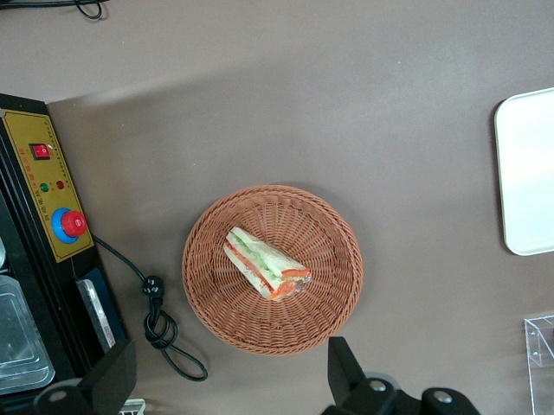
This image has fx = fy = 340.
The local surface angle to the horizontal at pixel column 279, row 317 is 19 deg.
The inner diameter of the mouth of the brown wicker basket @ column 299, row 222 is 26.7 cm.
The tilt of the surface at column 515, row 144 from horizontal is 1 deg.
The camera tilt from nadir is 9 deg.
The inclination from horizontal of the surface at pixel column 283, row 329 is 43 deg.
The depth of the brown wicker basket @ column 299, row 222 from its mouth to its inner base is 4.2 cm.
